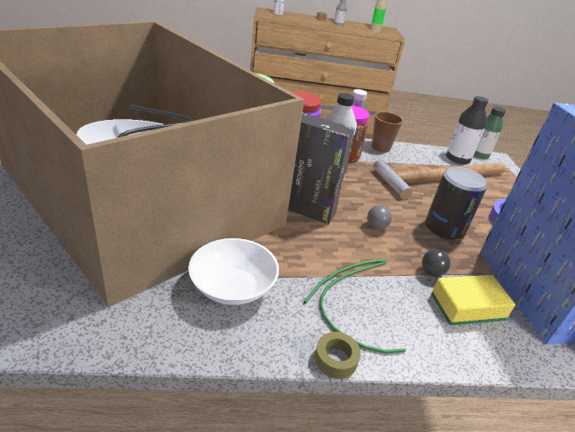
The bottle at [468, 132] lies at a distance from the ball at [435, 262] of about 44 cm.
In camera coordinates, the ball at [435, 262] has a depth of 65 cm.
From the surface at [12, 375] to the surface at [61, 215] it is 20 cm.
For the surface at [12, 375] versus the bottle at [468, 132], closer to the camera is the surface at [12, 375].
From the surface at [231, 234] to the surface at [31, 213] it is 31 cm.
